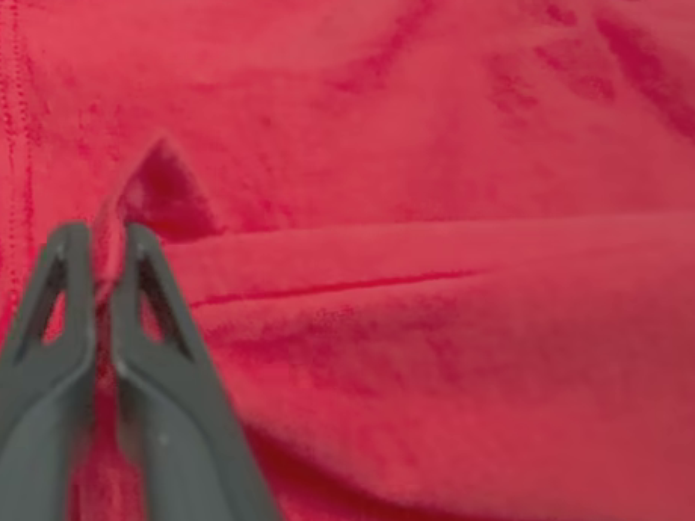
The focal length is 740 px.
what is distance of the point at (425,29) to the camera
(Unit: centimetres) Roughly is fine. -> around 23 cm
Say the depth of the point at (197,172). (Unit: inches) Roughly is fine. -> around 7 in
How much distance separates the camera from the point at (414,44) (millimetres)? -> around 228 mm
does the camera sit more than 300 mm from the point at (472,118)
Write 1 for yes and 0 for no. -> 0
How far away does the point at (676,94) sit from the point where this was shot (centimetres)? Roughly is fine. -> around 24 cm
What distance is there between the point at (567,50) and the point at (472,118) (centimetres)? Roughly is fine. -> around 5 cm
